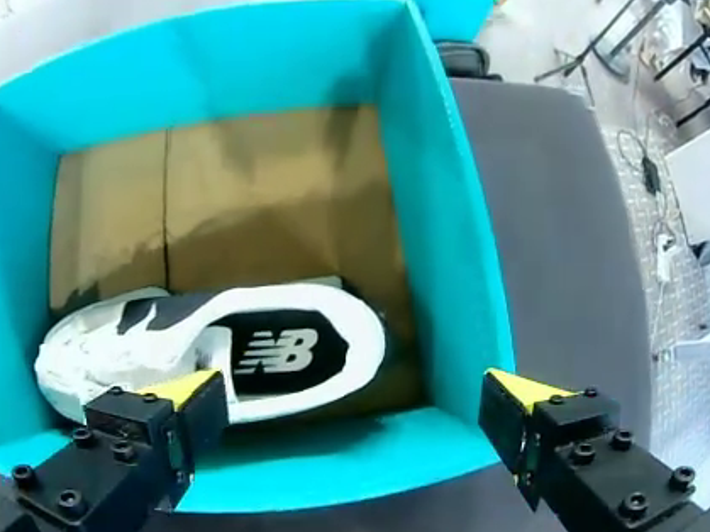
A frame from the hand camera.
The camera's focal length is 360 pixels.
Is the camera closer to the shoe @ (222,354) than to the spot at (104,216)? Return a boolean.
True

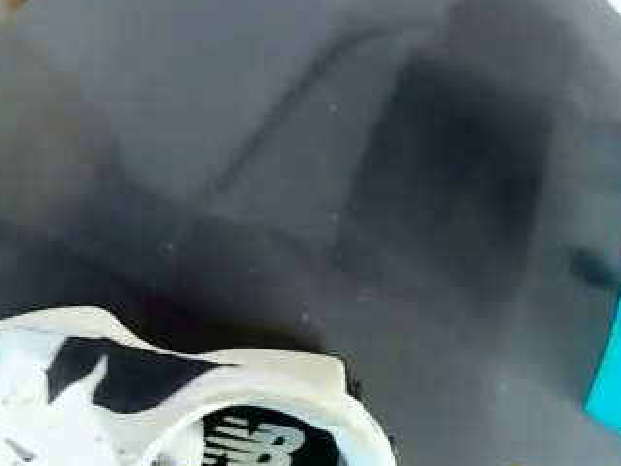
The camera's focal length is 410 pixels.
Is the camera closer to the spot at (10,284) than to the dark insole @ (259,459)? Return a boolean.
False

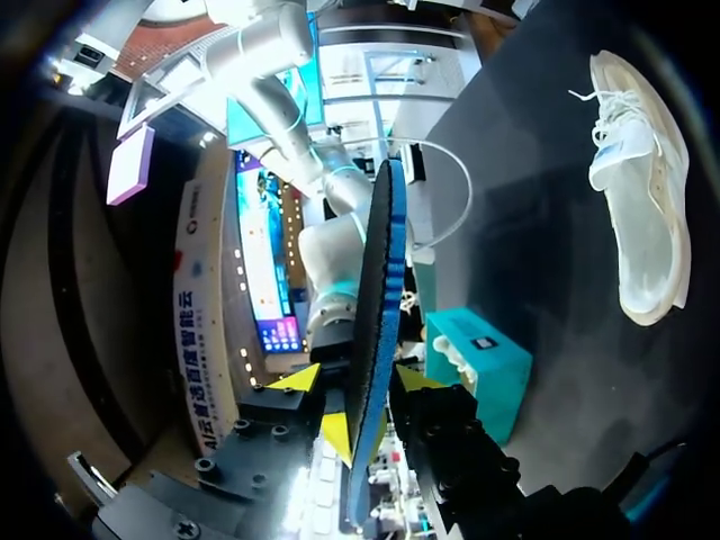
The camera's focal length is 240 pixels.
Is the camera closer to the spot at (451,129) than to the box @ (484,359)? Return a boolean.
False

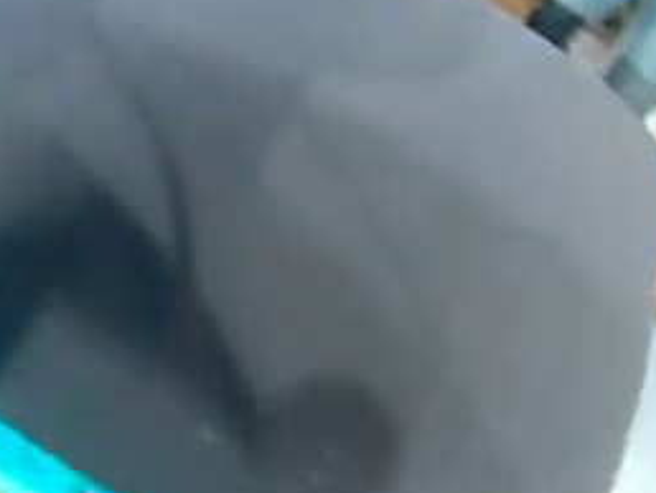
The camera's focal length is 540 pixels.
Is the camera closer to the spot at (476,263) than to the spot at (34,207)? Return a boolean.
False

